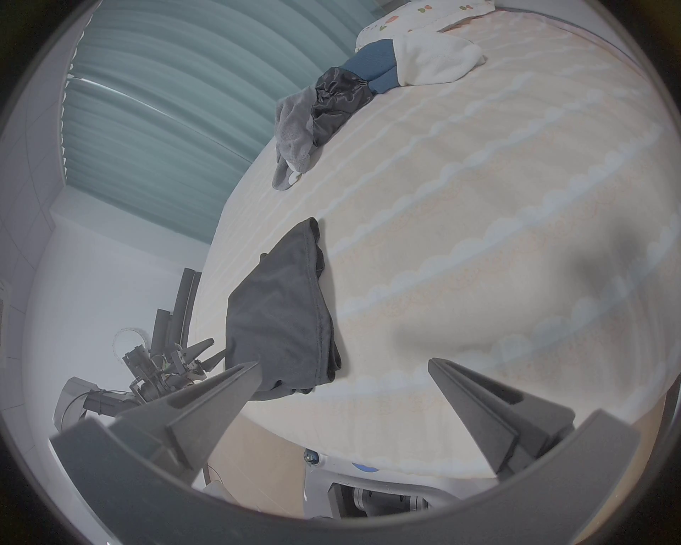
Q1. Kindly provide the distance between pixel (285, 162) and pixel (278, 418). I need it in cm. Answer in JSON.
A1. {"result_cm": 52.7}

Q2. Say the depth of pixel (373, 318). I need it in cm. Answer in JSON.
A2. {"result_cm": 16.2}

Q3. Relative to the camera, is pixel (278, 418) nearer than pixel (244, 187)? Answer in JSON.
A3. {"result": true}

Q4. I need to know: is pixel (285, 162) over 17 centimeters from the camera? Answer in JSON.
A4. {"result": true}

Q5. Seen from the camera, which is farther off, pixel (363, 221) or pixel (325, 395)? Answer in JSON.
A5. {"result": "pixel (363, 221)"}

Q6. From this vantage point, how far off is pixel (457, 299), in cm? Answer in JSON.
A6. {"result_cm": 11.8}

Q7. Measure the straight-line distance from pixel (363, 221) to pixel (373, 318). I need it in cm. Answer in JSON.
A7. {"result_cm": 11.0}

